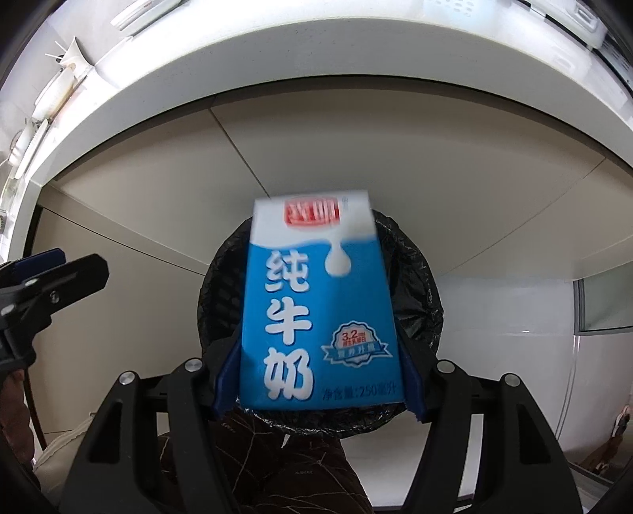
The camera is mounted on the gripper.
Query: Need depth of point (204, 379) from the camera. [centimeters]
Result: 6.9
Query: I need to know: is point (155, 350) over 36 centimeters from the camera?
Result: yes
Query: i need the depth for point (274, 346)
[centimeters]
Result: 9.1
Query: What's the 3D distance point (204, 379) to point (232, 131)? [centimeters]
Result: 19.7
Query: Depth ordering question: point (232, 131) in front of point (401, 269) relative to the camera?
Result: yes
